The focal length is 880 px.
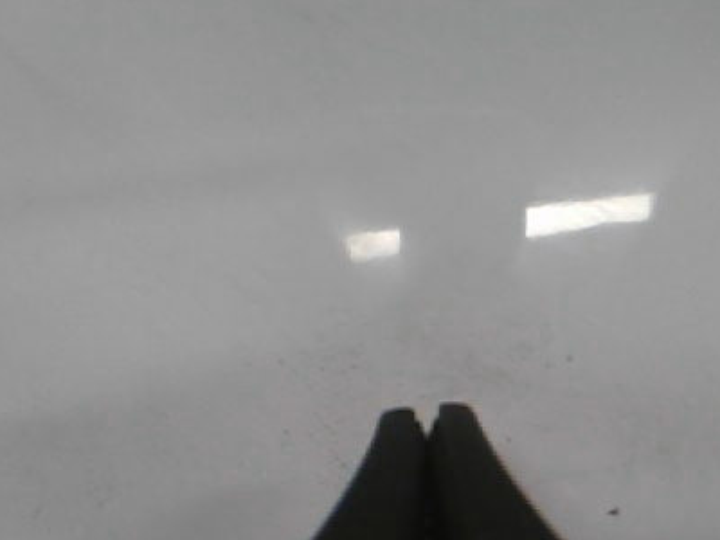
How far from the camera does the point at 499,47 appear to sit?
5.89 inches

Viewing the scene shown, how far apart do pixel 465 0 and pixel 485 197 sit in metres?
0.034

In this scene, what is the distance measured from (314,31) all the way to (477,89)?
3.0 centimetres

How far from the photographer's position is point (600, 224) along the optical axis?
15.2cm

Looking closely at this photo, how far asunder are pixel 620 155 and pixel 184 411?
9.0 centimetres

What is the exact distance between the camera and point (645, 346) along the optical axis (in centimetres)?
15.4

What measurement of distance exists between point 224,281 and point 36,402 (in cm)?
4.0

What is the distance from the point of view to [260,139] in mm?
156

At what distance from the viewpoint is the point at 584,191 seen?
0.152 meters

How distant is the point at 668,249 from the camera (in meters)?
0.151

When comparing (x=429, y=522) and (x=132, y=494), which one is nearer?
(x=429, y=522)

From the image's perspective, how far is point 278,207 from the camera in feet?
0.517

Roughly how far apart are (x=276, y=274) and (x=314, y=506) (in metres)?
0.042

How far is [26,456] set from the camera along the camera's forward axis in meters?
0.166

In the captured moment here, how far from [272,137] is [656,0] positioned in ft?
0.230

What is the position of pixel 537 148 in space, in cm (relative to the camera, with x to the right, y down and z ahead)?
(3.1, -2.1, 15.2)

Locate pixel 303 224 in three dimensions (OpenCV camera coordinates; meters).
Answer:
(-0.010, -0.008, 0.158)

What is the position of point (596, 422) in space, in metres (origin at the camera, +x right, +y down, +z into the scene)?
(0.042, 0.027, 0.156)

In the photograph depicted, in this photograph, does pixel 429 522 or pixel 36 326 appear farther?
pixel 36 326

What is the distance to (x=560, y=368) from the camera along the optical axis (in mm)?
156
